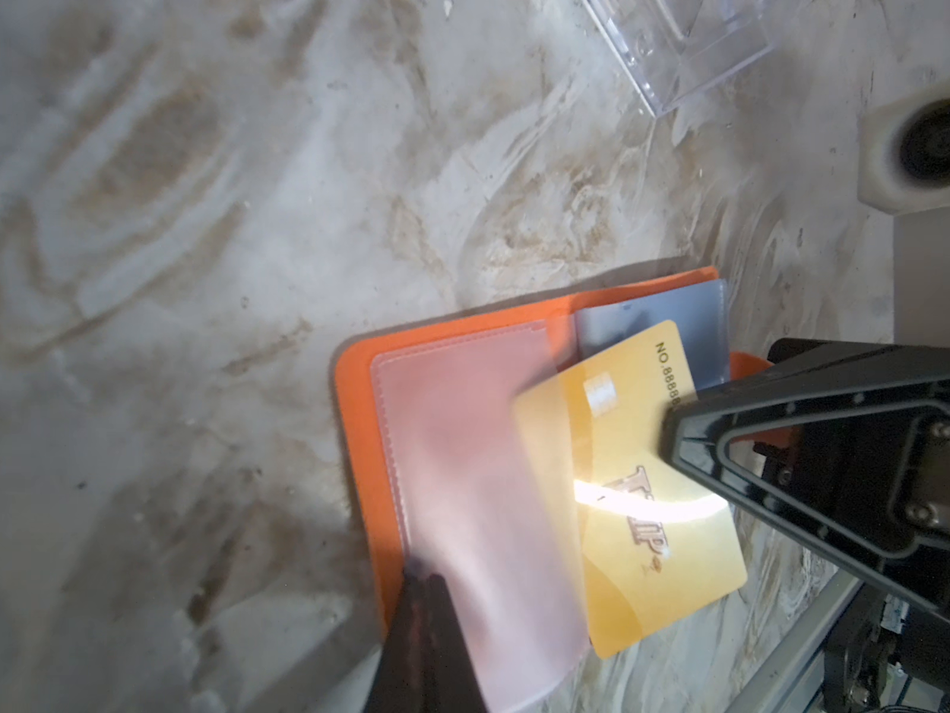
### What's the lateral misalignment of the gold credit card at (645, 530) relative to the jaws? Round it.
7 cm right

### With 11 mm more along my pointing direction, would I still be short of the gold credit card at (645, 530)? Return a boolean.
true

